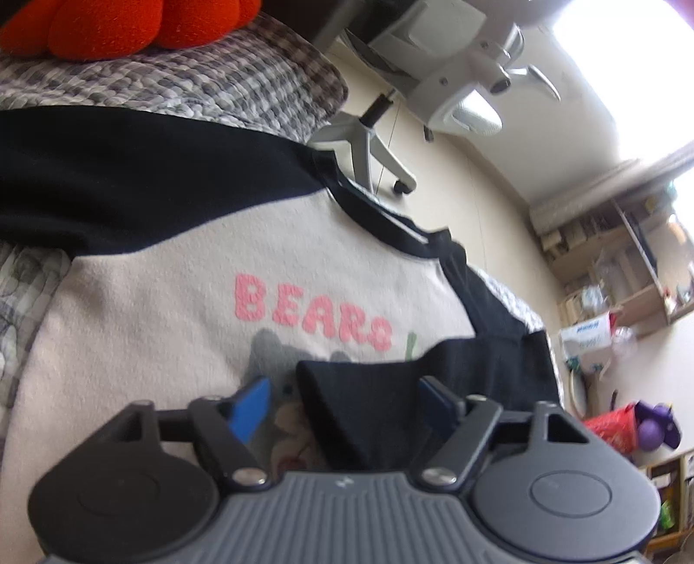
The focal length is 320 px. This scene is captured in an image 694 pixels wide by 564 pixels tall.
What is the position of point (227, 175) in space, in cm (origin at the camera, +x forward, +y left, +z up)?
(19.1, 7.7, 8.6)

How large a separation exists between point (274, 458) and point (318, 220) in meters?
0.161

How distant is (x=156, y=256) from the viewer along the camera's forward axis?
0.146 m

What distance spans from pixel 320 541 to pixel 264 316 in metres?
0.143

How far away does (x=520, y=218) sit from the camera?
2.032 m

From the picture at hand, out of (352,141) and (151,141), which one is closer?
(151,141)

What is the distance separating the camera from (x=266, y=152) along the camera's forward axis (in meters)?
0.222

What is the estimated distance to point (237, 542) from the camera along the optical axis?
0.139ft

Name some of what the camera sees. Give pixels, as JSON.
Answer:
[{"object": "window", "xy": [629, 65]}]

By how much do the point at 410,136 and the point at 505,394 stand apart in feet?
5.140

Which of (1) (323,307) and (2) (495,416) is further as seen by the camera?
(1) (323,307)

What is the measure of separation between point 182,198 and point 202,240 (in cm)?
3.1

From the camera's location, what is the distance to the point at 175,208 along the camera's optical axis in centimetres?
16.2

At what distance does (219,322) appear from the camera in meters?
0.160

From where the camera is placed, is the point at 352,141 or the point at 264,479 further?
the point at 352,141

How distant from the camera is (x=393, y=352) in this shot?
224mm

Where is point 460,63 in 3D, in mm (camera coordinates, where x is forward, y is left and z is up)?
(471, -227, 470)

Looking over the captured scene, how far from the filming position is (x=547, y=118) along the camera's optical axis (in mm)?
1527
